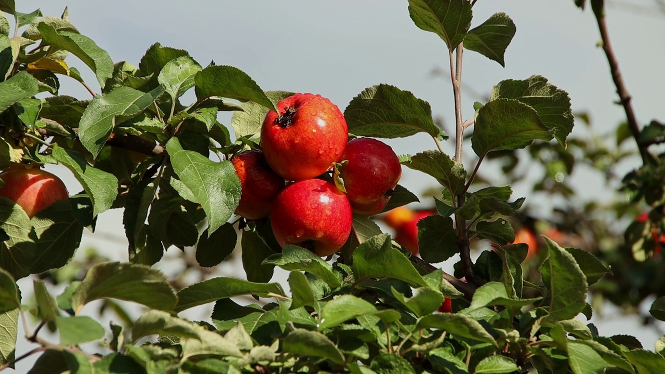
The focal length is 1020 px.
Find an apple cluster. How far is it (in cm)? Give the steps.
Pixel: (310, 177)
Opposite edges: (238, 154), (389, 197)
Apparent size = sqrt((389 - 238)^2 + (197 - 154)^2) = 157 px
True size: about 12.5 cm
Distance = focal length * true size / apparent size = 1020 * 12.5 / 157 = 81.2 cm
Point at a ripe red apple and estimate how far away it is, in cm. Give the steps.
Pixel: (303, 136)
Opposite edges: (270, 166), (336, 106)
Apparent size = sqrt((336 - 270)^2 + (166 - 106)^2) = 89 px
True size: about 7.0 cm
Distance = focal length * true size / apparent size = 1020 * 7.0 / 89 = 80.2 cm
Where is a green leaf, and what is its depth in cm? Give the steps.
Pixel: (222, 291)
Opposite edges: (178, 297), (279, 284)
Apparent size = sqrt((279 - 178)^2 + (297 - 284)^2) = 102 px
True size: about 7.1 cm
Distance = focal length * true size / apparent size = 1020 * 7.1 / 102 = 71.0 cm
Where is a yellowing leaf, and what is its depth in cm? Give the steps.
Pixel: (50, 66)
Opposite edges: (28, 64), (68, 68)
Apparent size = sqrt((68 - 28)^2 + (68 - 64)^2) = 40 px
True size: about 3.3 cm
Distance = focal length * true size / apparent size = 1020 * 3.3 / 40 = 84.2 cm
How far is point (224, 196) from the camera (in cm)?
73.6
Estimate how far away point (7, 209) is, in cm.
77.6
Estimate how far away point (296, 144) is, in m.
0.788
